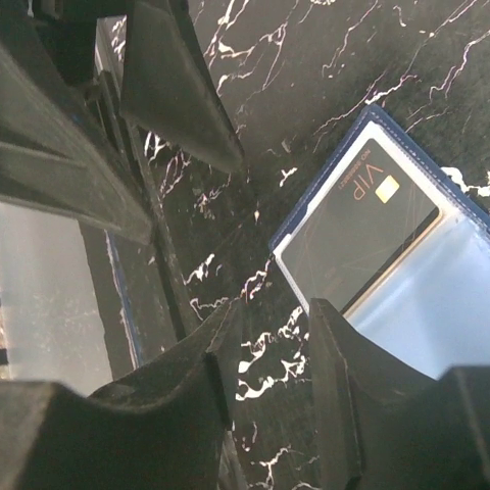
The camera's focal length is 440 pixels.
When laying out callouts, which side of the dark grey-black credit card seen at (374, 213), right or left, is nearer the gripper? Left
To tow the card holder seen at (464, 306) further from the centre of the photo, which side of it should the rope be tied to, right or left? Right
